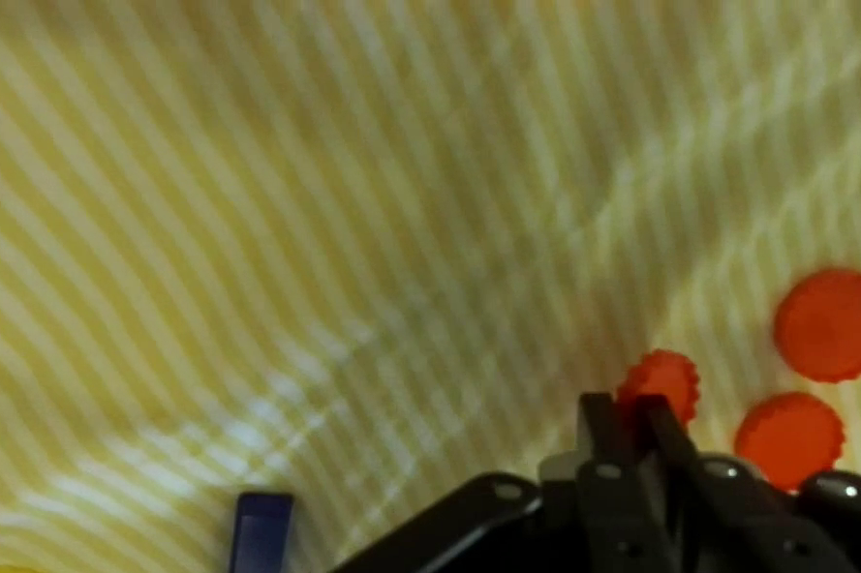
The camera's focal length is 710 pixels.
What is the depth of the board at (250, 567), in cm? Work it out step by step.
Physical span: about 1.5 cm
Opposite edges: (229, 565), (283, 572)
Span in the image = sqrt((283 - 229)^2 + (572 - 565)^2) = 54 px
Distance from the camera = focal length * physical span / span in the image = 710 * 1.5 / 54 = 19.7 cm
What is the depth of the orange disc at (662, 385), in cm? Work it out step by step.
Physical span: about 1.8 cm
Opposite edges: (626, 375), (699, 395)
Span in the image = sqrt((699 - 626)^2 + (395 - 375)^2) = 76 px
Distance from the camera = focal length * physical span / span in the image = 710 * 1.8 / 76 = 16.8 cm
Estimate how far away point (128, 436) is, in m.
0.171
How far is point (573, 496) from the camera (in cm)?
12.8
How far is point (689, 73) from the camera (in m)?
0.156
